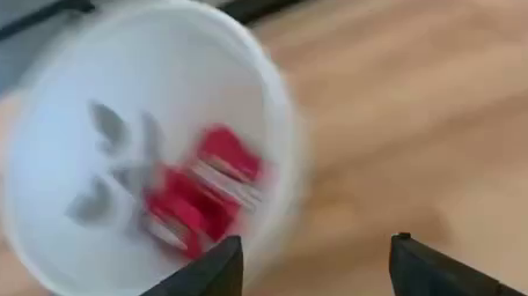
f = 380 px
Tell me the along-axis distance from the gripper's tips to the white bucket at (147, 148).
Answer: Close to 15.0 cm.
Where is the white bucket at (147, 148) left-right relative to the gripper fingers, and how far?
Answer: Maybe 10.3 cm left.
